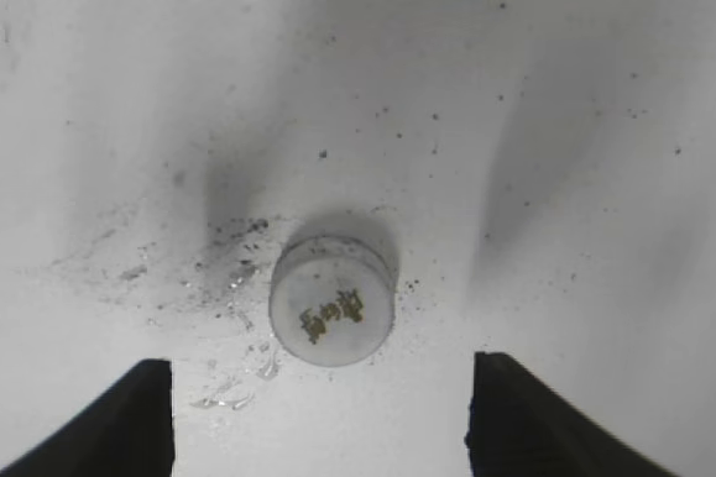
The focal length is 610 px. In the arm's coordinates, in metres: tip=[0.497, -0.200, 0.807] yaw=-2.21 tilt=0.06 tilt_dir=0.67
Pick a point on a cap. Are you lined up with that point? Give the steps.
Cap: at (333, 303)
Spot straight below the gripper: (328, 345)
Error right in the image ≈ 0.001 m
Error up in the image ≈ 0.011 m
Image right, in the arm's axes = (cos(yaw), sin(yaw)) = (cos(-2.21), sin(-2.21)) = (-0.597, -0.803)
Image up, in the arm's axes = (-sin(yaw), cos(yaw)) = (0.803, -0.597)
Move = error right × image right + error up × image up = 0.001 × (-0.597, -0.803) + 0.011 × (0.803, -0.597) = (0.008, -0.007) m
New position = tip + move = (0.497, -0.200) + (0.008, -0.007) = (0.505, -0.207) m
Length of the move = √(0.008² + (-0.007)²) = 0.011 m
Lined up (within 0.02 m)? 0.011 < 0.02, so yes
